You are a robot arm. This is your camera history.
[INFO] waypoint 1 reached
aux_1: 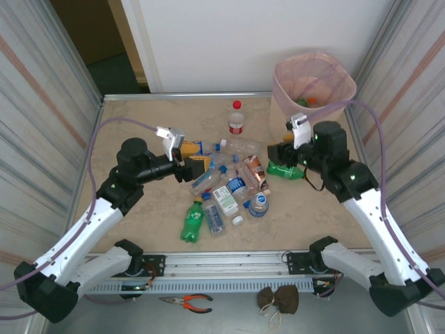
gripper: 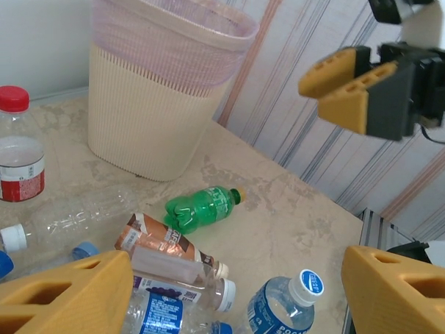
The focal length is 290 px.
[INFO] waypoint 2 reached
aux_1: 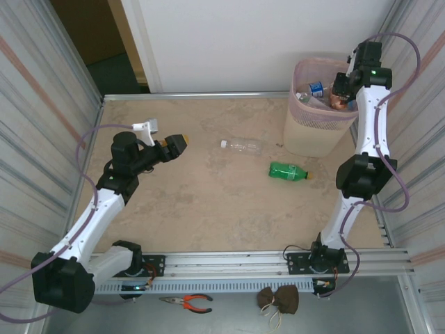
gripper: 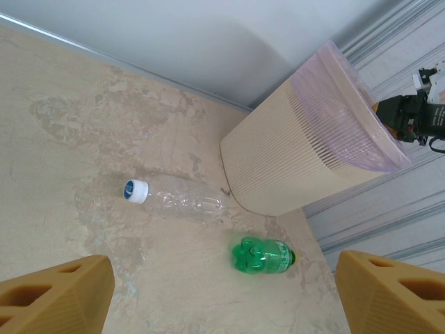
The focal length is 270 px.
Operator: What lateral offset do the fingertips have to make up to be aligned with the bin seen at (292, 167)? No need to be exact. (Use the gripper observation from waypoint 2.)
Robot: 12 cm to the right
